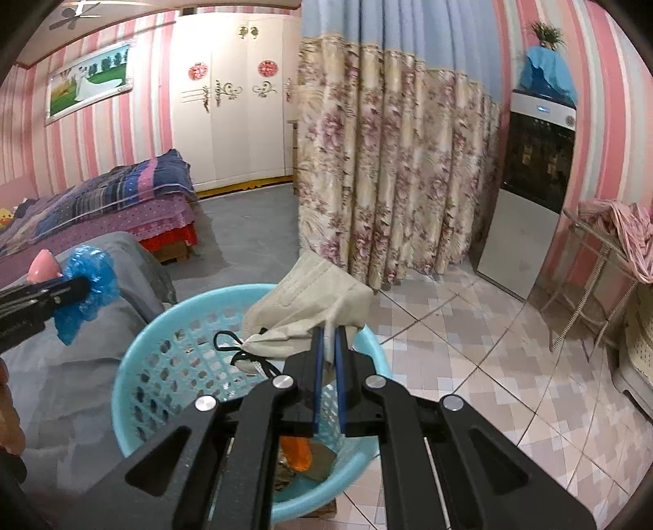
> depth from camera for the beige face mask near (306, 297)
(in inches) Leave out the unit.
6
> Please report the distance between the lens and the basket near (135, 359). (in inches) Leave out the unit.
7
> Of the two, the surface at (220, 367) and the surface at (337, 321), which one is farther back?
surface at (220, 367)
> Does the surface at (179, 101) appear deeper in the image than the surface at (478, 265)?
yes
> Looking at this photo, what's the depth of the surface at (286, 94) in inches? Leave out the unit.
90
